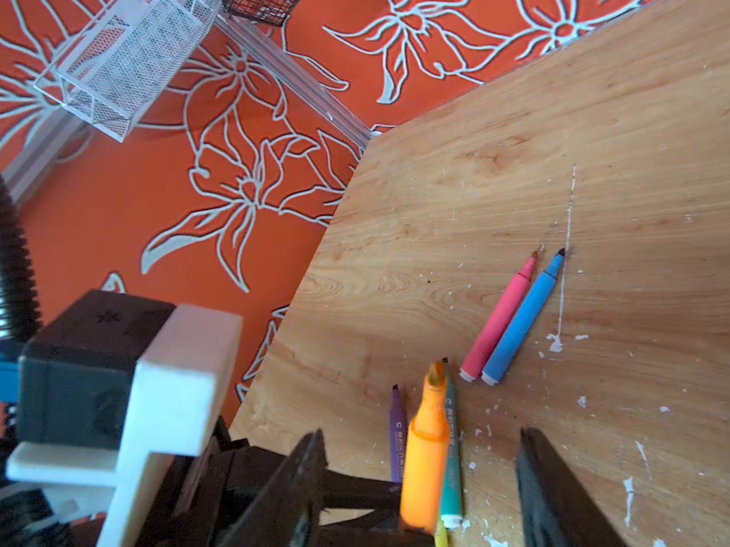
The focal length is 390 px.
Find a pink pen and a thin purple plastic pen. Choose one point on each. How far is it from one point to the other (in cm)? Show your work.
Pink pen: pixel (521, 282), depth ≈ 34.1 cm
Thin purple plastic pen: pixel (398, 420), depth ≈ 36.6 cm
Offset in the image plane ≈ 16.8 cm
Depth offset = 36.6 − 34.1 = 2.5 cm
Straight-line distance = √(offset in the image plane² + depth offset²) = √(16.8² + 2.5²) = 17.0 cm
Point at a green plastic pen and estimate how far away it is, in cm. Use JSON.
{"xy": [455, 504], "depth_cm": 28.2}
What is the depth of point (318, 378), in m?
0.52
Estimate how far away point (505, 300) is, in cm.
34.1
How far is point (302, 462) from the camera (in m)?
0.08
